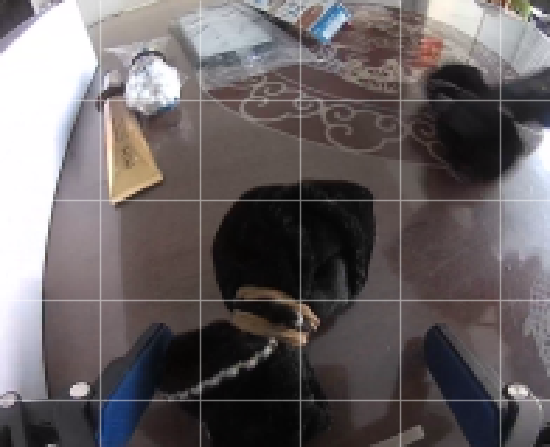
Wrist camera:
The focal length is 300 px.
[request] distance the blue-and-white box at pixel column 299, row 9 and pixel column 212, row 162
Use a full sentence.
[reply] In the real scene, the blue-and-white box at pixel column 299, row 9 and pixel column 212, row 162 are separated by 7.9 inches, point to point.
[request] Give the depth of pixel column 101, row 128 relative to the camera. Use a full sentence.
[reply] The camera sees pixel column 101, row 128 at a depth of 8.0 inches.
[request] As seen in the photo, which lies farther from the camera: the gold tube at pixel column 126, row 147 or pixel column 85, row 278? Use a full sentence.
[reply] Of the two, the gold tube at pixel column 126, row 147 and pixel column 85, row 278, the farther is the gold tube at pixel column 126, row 147.
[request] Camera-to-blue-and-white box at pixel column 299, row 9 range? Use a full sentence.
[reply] Along the camera's viewing axis, the blue-and-white box at pixel column 299, row 9 is 9.5 inches out.
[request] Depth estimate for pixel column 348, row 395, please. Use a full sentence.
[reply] In camera coordinates, pixel column 348, row 395 has a depth of 4.0 inches.
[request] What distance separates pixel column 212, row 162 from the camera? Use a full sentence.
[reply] The camera is separated from pixel column 212, row 162 by 6.7 inches.
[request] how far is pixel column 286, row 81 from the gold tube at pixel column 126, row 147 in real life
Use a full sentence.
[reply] The distance of the gold tube at pixel column 126, row 147 from pixel column 286, row 81 is about 5.0 inches.
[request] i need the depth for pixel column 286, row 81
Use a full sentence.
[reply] The image puts pixel column 286, row 81 at a depth of 8.4 inches.
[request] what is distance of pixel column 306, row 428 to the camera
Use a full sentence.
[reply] The camera sees pixel column 306, row 428 at a depth of 3.1 inches.
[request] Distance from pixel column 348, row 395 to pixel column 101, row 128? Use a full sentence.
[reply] Between pixel column 101, row 128 and pixel column 348, row 395, the distance is 9.6 inches.
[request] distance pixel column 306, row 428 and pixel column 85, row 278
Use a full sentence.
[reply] The straight-line distance between pixel column 306, row 428 and pixel column 85, row 278 is 5.1 inches.
